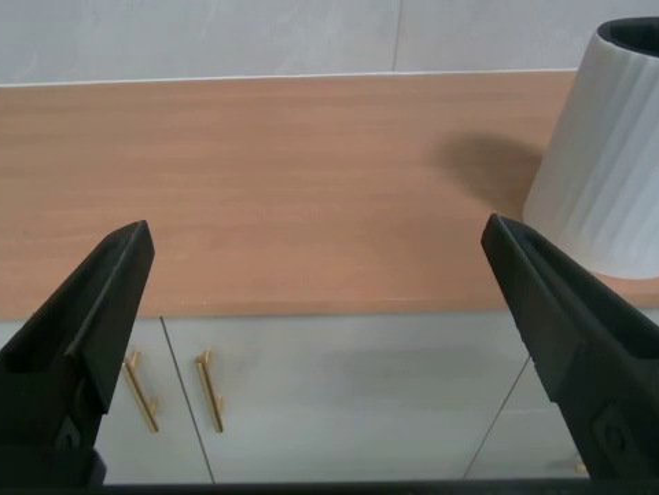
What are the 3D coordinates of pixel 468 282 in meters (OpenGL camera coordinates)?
(0.132, -0.034, -0.441)

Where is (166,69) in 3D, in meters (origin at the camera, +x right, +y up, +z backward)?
(-0.313, 0.342, -0.831)

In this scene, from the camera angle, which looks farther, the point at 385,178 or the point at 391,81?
the point at 391,81

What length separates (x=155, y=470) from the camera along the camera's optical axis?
68.8cm

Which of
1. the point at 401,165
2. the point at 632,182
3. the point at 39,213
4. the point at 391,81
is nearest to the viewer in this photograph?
the point at 632,182

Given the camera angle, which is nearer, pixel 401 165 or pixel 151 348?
pixel 151 348

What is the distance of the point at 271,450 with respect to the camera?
2.161ft

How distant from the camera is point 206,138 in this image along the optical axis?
658 millimetres

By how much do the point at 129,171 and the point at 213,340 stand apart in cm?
28.8

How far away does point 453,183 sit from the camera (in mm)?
580

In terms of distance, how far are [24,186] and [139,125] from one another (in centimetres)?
20.6

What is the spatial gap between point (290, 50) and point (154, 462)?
75.2 centimetres

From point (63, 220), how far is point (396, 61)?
2.174 ft

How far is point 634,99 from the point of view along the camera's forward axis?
377mm

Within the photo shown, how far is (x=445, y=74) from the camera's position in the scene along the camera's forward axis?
0.89 meters

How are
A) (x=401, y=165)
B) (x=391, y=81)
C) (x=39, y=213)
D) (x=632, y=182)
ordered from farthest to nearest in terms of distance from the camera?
(x=391, y=81) > (x=401, y=165) > (x=39, y=213) > (x=632, y=182)

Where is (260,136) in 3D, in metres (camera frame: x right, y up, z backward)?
(-0.105, 0.165, -0.662)

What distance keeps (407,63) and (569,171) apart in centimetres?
52.3

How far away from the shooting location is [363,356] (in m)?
0.48

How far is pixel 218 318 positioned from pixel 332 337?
116mm

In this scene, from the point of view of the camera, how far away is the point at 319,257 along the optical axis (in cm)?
46.1

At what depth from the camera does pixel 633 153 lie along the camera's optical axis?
0.39 meters
